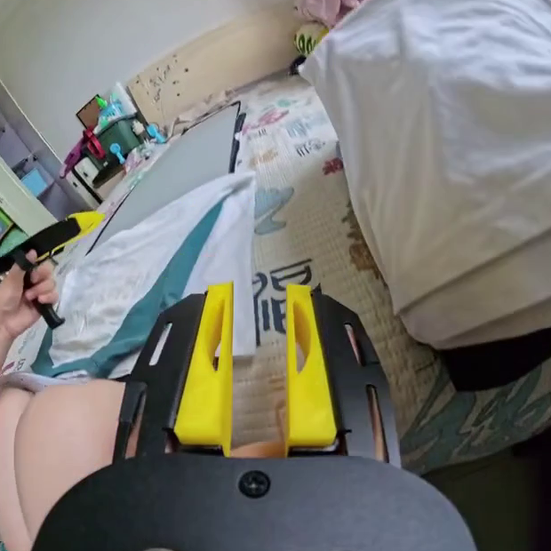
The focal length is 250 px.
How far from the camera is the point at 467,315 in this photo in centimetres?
9.6

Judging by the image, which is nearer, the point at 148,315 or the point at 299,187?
the point at 148,315

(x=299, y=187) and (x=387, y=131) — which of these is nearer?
(x=387, y=131)

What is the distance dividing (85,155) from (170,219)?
7.296 feet

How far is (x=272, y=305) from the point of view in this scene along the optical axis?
0.811 feet

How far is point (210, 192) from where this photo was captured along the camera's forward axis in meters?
0.40

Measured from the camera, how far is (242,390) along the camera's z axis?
0.20m

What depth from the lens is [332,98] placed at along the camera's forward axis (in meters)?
0.22

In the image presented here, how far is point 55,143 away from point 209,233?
9.878 feet

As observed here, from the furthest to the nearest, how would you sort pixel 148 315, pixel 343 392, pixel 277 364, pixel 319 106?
pixel 319 106, pixel 148 315, pixel 277 364, pixel 343 392

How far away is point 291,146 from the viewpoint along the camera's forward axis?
1.588 feet

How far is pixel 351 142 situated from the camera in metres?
0.19

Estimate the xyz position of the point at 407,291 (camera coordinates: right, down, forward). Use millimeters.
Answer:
(76, 8, 135)

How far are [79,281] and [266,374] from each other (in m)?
0.50

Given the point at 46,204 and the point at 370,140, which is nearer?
the point at 370,140

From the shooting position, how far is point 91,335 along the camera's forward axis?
0.29m

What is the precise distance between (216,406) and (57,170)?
3.32 m

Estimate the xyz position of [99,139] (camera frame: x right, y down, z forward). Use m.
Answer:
(-1.463, -1.181, 1.644)

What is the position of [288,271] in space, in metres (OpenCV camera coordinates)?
(0.014, -0.005, 0.268)

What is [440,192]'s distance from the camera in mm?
100

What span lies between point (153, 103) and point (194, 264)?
89.38 inches

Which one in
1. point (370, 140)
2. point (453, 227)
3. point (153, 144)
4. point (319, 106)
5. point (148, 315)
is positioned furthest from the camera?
point (153, 144)

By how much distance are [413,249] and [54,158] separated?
10.796ft
